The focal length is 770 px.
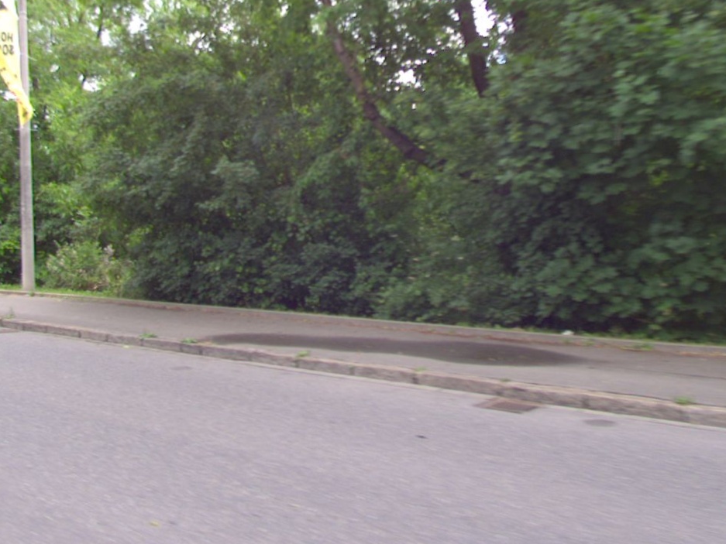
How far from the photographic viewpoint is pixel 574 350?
897 centimetres

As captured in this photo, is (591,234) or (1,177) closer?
(591,234)

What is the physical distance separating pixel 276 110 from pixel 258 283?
325cm

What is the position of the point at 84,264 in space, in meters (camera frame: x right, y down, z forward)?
(-7.30, -0.19, 19.88)

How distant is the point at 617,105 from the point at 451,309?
13.6 feet

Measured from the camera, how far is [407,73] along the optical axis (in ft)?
42.1

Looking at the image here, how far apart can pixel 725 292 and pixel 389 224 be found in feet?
18.4

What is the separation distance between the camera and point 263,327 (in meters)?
11.5

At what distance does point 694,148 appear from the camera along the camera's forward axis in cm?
783

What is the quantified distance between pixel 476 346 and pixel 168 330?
190 inches

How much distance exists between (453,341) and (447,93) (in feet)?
13.5

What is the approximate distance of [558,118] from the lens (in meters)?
9.85

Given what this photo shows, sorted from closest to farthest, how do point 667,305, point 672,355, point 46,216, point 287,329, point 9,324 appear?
point 672,355, point 667,305, point 287,329, point 9,324, point 46,216

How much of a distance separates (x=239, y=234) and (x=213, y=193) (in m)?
0.92

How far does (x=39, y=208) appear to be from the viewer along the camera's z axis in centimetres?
2149

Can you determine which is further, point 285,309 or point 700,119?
point 285,309

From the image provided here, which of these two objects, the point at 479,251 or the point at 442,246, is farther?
the point at 479,251

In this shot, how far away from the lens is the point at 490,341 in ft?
32.1

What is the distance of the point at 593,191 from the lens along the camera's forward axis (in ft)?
29.7

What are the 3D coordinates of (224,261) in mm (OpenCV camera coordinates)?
(-2525, -189, 13868)

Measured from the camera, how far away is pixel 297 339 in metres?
10.3

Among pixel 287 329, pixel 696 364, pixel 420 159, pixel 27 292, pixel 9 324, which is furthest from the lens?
pixel 27 292

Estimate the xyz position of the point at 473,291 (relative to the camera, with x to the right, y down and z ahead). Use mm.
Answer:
(1617, 273, 11610)
